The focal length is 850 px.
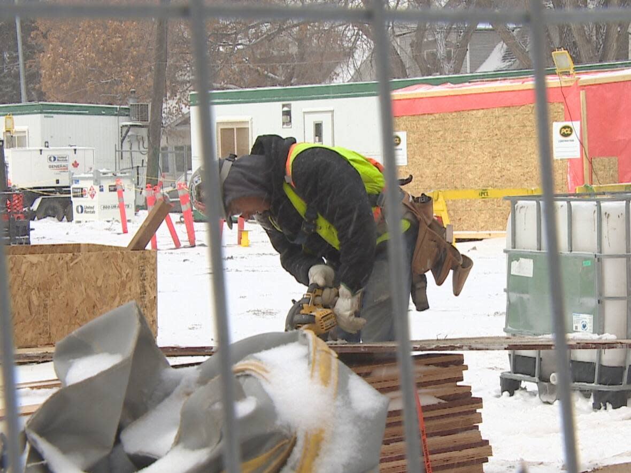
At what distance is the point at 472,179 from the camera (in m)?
16.6

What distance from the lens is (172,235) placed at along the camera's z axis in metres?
17.1

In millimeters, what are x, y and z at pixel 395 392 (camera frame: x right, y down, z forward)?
(372, 721, 3928)

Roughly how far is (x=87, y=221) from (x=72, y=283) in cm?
1745

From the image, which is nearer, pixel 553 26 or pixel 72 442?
pixel 72 442

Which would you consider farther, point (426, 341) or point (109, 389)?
point (426, 341)

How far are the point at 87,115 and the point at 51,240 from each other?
1541 cm

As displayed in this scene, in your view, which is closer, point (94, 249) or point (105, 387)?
point (105, 387)

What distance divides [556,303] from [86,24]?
45860 mm

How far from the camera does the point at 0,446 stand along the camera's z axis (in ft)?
6.95

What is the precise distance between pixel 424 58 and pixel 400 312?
3786cm

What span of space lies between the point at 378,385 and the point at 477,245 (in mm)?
12358

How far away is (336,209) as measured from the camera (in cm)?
379

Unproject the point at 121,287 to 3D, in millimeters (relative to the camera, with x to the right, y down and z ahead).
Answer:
(-1606, 425, 7043)

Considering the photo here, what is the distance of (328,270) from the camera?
14.1 feet

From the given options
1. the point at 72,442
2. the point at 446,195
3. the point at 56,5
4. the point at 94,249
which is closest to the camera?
the point at 56,5

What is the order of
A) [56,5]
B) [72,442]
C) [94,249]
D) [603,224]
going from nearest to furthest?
[56,5], [72,442], [603,224], [94,249]

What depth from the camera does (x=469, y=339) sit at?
157 inches

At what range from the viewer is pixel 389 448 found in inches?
157

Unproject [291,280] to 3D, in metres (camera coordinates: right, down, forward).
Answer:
(-0.34, 0.62, 12.07)

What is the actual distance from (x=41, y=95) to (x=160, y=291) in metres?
41.7

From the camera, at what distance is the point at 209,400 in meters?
2.00

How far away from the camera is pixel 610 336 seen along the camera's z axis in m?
5.68
